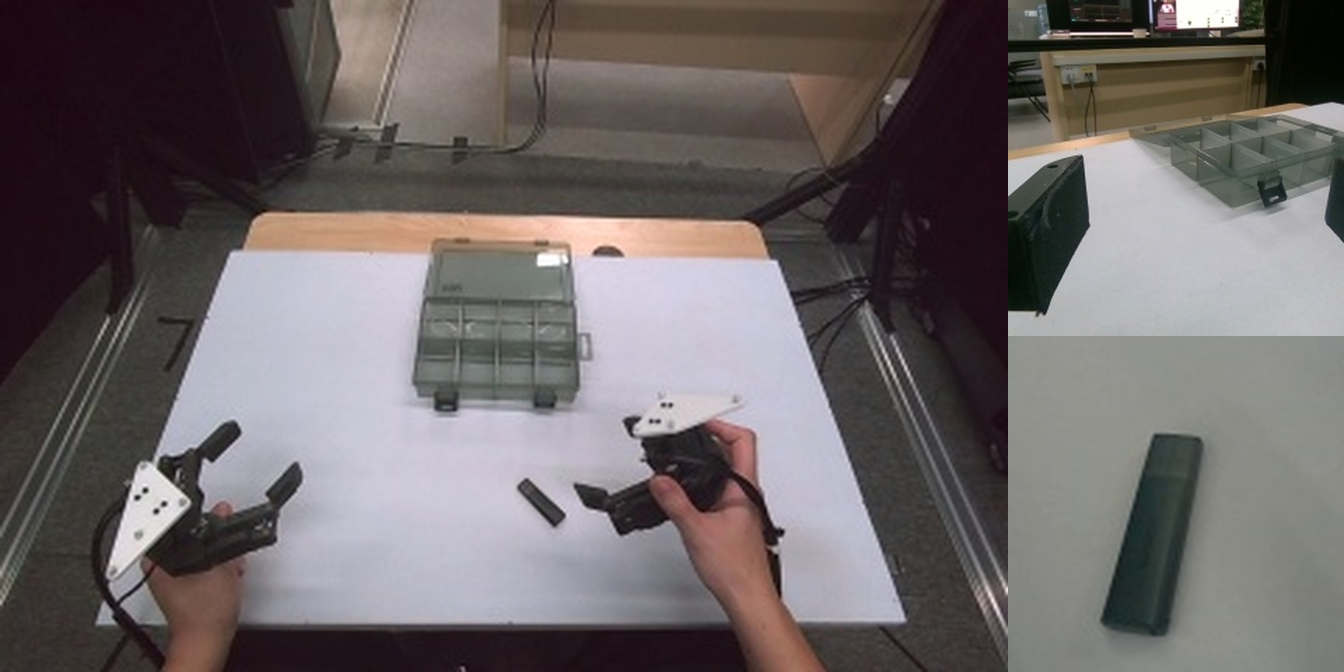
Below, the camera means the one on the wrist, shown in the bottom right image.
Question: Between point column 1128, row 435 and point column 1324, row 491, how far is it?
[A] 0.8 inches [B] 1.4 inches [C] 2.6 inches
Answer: [C] 2.6 inches

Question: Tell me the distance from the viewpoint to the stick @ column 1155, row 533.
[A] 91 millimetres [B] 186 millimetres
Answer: [B] 186 millimetres

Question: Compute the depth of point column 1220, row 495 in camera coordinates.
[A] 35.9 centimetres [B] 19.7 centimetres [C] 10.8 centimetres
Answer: [B] 19.7 centimetres

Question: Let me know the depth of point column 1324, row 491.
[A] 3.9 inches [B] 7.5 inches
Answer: [B] 7.5 inches

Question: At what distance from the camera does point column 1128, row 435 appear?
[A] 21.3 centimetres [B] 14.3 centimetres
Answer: [A] 21.3 centimetres

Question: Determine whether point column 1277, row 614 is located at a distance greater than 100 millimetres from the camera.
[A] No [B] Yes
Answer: [B] Yes

